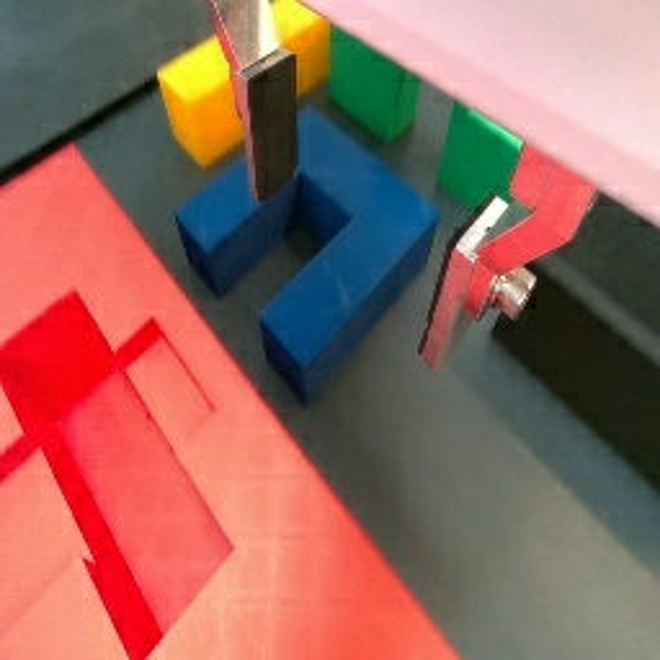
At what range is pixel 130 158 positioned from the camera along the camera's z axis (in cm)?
27.4

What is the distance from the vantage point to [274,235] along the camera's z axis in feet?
0.773

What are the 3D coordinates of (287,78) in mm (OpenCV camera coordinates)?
(-12, -67, 141)

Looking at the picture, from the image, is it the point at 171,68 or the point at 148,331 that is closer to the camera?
the point at 148,331

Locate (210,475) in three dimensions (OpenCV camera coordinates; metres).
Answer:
(-0.036, 0.034, 0.129)

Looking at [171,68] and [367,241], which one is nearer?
[367,241]

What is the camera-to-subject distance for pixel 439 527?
0.174 m

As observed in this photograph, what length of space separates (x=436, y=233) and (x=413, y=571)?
147 mm

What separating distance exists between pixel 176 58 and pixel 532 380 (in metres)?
0.301

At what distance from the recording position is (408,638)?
111mm

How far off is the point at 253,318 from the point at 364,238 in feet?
0.221

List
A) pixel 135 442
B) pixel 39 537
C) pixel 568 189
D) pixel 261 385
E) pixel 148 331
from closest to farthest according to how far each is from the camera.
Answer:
pixel 568 189 → pixel 39 537 → pixel 148 331 → pixel 135 442 → pixel 261 385

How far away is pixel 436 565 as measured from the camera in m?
0.168

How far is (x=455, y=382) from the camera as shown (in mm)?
204

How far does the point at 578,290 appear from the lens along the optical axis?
0.167 metres

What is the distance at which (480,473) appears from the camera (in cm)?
18.4

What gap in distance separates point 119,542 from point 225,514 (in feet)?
0.225
